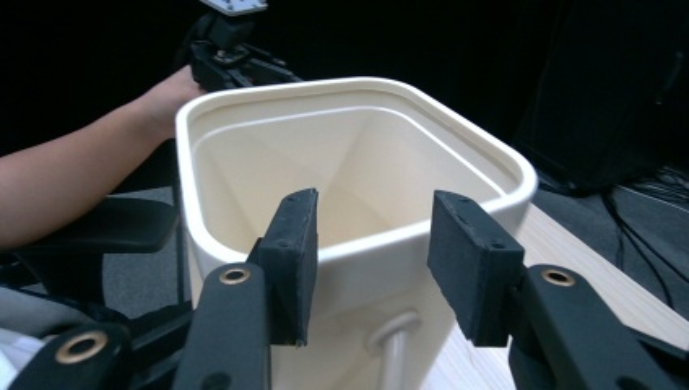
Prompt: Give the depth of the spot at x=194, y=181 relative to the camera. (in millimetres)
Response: 161

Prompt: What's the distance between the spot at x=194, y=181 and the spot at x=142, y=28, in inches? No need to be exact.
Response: 47

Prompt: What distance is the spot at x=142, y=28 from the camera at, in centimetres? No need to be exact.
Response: 109

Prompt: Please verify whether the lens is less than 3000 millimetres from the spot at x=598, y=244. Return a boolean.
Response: True

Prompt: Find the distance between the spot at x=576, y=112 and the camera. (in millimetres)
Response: 1587

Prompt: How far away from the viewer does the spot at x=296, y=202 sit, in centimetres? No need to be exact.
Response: 10

